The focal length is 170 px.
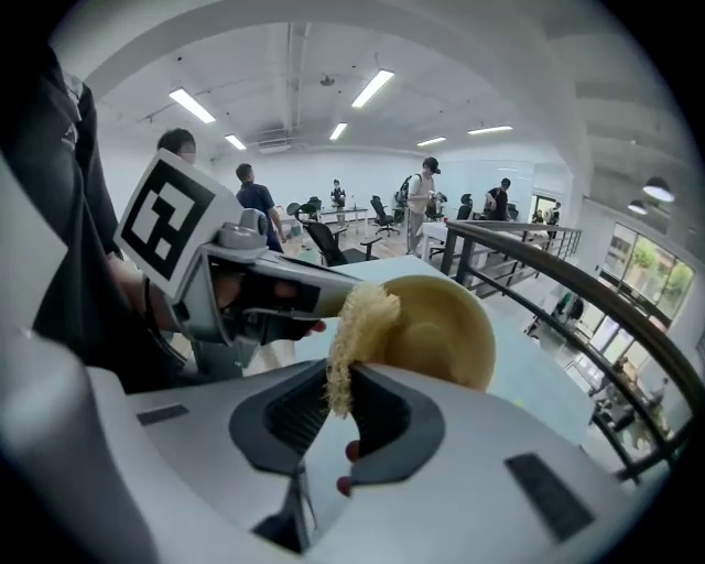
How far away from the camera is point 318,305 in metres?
0.114

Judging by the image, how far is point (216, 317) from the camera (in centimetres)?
8.4

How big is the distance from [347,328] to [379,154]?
20.612 ft

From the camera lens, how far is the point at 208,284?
7.9cm

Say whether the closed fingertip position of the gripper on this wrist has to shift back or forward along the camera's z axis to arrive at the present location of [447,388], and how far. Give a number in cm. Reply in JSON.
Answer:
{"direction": "back", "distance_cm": 4.4}

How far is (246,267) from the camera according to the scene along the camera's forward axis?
91mm

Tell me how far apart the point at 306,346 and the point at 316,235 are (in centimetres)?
113.6

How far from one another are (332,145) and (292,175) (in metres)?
1.538

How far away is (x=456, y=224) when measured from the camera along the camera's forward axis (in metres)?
0.824

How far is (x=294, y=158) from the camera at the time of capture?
4.181 m

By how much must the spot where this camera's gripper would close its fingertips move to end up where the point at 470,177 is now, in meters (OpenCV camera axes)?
(3.937, -3.206, 3.802)

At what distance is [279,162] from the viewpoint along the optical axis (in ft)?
13.543

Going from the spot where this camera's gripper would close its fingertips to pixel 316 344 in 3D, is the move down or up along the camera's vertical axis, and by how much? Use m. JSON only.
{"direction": "down", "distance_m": 0.158}

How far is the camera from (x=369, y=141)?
4400 mm

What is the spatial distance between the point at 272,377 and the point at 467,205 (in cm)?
302.5

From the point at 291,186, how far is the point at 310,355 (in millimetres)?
5234

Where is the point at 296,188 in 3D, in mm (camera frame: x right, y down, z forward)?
(-1418, -2743, 4547)

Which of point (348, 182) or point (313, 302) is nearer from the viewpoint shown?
point (313, 302)

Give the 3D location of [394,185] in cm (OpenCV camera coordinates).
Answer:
(176.4, -325.8, 515.4)

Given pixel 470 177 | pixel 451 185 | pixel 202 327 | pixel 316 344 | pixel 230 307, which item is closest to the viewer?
pixel 202 327

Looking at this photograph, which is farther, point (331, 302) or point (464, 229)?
point (464, 229)

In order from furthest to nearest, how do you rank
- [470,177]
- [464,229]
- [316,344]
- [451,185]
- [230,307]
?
[451,185] > [470,177] > [464,229] > [316,344] > [230,307]

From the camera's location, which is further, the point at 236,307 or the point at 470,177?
the point at 470,177

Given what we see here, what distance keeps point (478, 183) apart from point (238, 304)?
622.3 cm

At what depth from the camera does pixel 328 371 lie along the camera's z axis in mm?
97

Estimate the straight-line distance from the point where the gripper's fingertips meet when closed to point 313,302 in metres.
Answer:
0.040

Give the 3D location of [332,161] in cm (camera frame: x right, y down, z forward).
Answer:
(-36.2, -365.8, 448.3)
